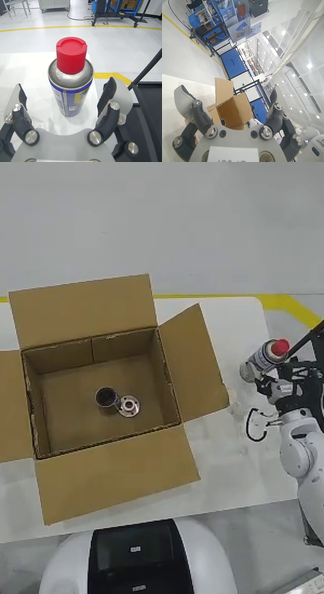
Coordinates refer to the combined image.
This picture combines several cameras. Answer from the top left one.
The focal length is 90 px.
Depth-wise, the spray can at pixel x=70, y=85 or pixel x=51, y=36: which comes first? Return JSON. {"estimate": "spray can at pixel x=70, y=85"}
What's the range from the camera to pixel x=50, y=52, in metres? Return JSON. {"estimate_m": 0.362}
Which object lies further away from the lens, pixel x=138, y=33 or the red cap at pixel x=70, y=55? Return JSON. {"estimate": "pixel x=138, y=33"}
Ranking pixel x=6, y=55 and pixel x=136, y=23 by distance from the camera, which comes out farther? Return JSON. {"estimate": "pixel x=136, y=23"}
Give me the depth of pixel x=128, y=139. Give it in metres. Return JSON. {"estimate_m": 0.074}
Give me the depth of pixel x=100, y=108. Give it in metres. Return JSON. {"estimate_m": 0.099}
